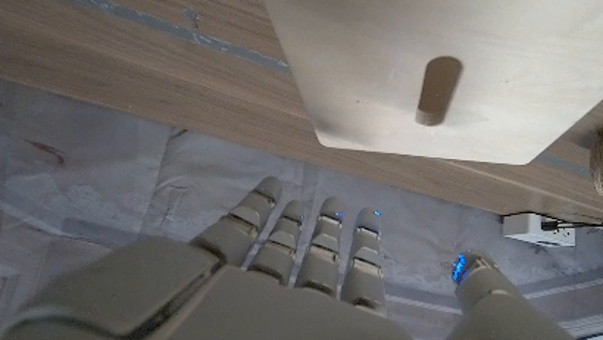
Query: Of the spot at pixel x=596, y=156 and the spot at pixel x=424, y=41, which one is farther from the camera? Reply in plain English.
Result: Of the spot at pixel x=424, y=41 and the spot at pixel x=596, y=156, the one with the larger depth is the spot at pixel x=596, y=156.
Query: Pick the farther one: the spot at pixel x=50, y=252 or the spot at pixel x=287, y=99. Reply in plain English.
Result: Comparing the spot at pixel x=50, y=252 with the spot at pixel x=287, y=99, the object at greater depth is the spot at pixel x=50, y=252.
Query: Find the distance between the spot at pixel x=36, y=9 and the camera. Roughly is fine. Reply in plain English.
Result: The camera depth at the spot at pixel x=36, y=9 is 38 centimetres.
